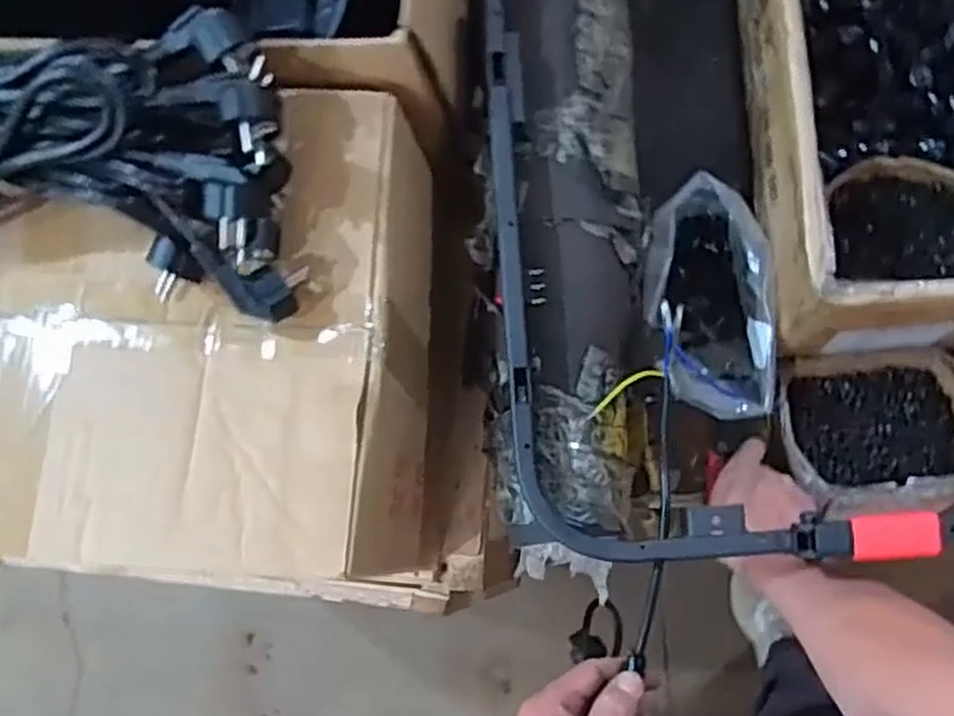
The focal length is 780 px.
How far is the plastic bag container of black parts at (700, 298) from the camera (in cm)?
71.8
